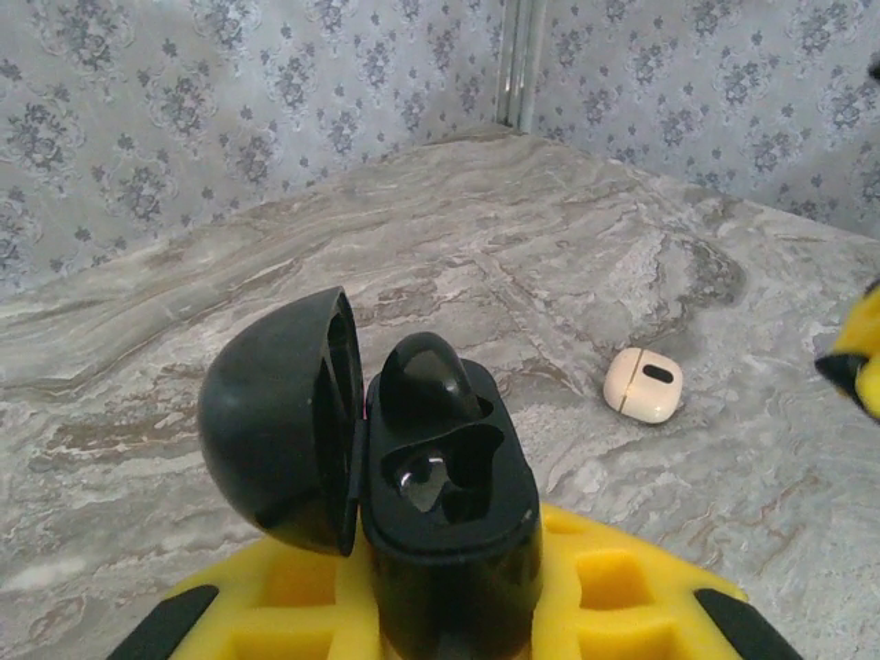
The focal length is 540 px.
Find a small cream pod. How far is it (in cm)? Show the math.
Pixel: (644, 384)
Endpoints: (608, 372), (679, 398)
Size in the image = sqrt((679 - 608)**2 + (398 - 372)**2) = 76 px
Real size ~ 4.4 cm
Distance = focal length * real size / size in the image = 540 * 4.4 / 76 = 31.3 cm
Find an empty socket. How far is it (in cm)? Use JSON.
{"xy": [431, 481], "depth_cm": 7.1}
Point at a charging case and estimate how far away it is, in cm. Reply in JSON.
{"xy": [447, 530], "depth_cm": 5.7}
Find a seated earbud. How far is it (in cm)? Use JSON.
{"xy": [424, 384], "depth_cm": 7.6}
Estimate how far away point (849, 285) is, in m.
0.466
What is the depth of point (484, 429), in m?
0.075
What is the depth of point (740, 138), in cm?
64.8
